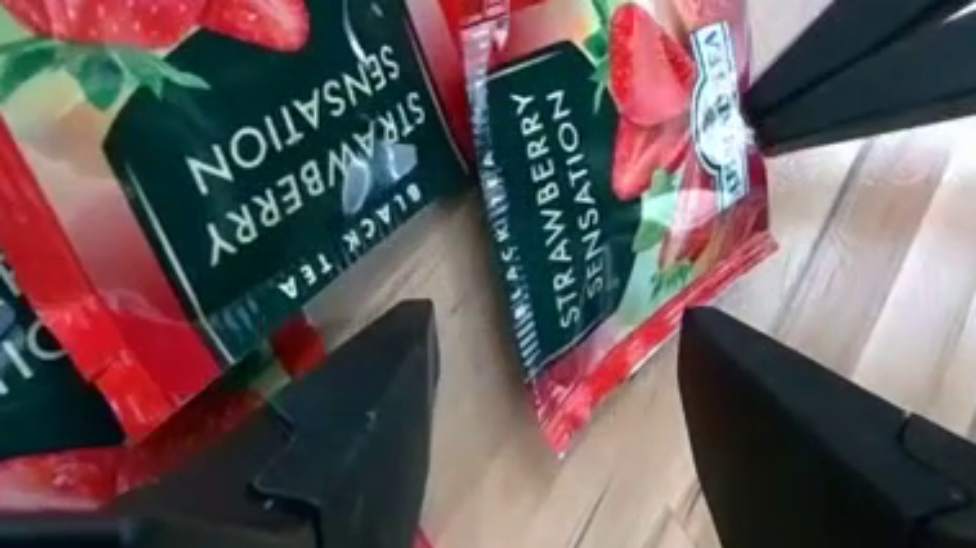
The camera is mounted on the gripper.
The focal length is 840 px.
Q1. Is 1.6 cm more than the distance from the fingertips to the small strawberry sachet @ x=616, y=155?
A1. no

